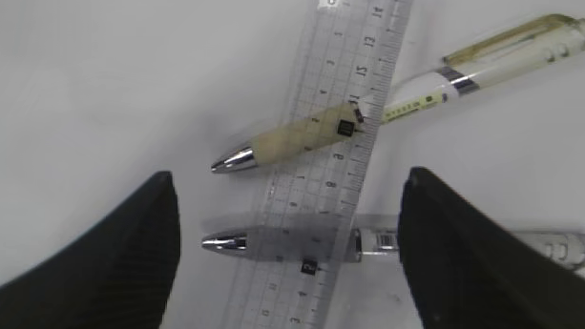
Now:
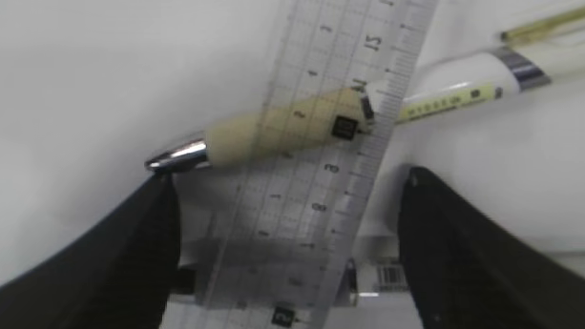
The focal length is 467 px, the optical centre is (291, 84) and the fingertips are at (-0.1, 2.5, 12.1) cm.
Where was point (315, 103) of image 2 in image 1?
[325, 112]
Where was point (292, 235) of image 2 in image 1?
[313, 205]
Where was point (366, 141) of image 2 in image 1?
[361, 137]
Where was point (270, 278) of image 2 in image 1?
[298, 238]
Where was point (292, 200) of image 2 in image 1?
[312, 180]
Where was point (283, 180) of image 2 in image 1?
[305, 166]
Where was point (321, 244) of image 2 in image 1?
[333, 211]
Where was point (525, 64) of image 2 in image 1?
[460, 77]
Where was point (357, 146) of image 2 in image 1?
[355, 140]
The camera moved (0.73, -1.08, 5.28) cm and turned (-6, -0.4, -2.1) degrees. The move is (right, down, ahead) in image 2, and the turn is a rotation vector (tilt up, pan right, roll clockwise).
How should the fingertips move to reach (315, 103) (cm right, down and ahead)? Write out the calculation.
Match in image 1: (325, 112)
Lens distortion: small
With the camera's turn undone = (325, 112) rotated by (6, 0.4, 2.1) degrees = (328, 64)
Parallax in y = 64 - 103 = -39 px
Pixels from centre = 64 - 84 = -20 px
Depth = (focal length × move down - pixels from centre × move ahead) / parallax = (467 × (-1.08) - (-20) × 5.28) / (-39) = (-504.36 - (-105.6)) / (-39) = -398.76 / (-39) = 10.2 cm
Right of the camera = (x - centre x) × depth / focal length = (315 - 291) × 10.2 / 467 = 0.5 cm
Down from the camera = (y - centre y) × depth / focal length = (103 - 84) × 10.2 / 467 = 0.4 cm
Offset = (right, down, depth) - fingertips = (0.5, 0.4, 10.2) - (-0.1, 2.5, 12.1) = (0.6, -2.1, -1.9) cm
Would closing now pinch that exact spot? no
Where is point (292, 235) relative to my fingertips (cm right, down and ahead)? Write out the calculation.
Match in image 1: (313, 205)
Lens distortion: small
With the camera's turn undone = (313, 205) rotated by (6, 0.4, 2.1) degrees = (312, 155)
Parallax in y = 155 - 235 = -80 px
Pixels from centre = 155 - 84 = 71 px
Depth = (focal length × move down - pixels from centre × move ahead) / parallax = (467 × (-1.08) - 71 × 5.28) / (-80) = (-504.36 - 374.88) / (-80) = -879.24 / (-80) = 11.0 cm
Right of the camera = (x - centre x) × depth / focal length = (292 - 291) × 11.0 / 467 = 0.0 cm
Down from the camera = (y - centre y) × depth / focal length = (235 - 84) × 11.0 / 467 = 3.6 cm
Offset = (right, down, depth) - fingertips = (0.0, 3.6, 11.0) - (-0.1, 2.5, 12.1) = (0.1, 1.1, -1.1) cm
Would closing now pinch that exact spot? yes
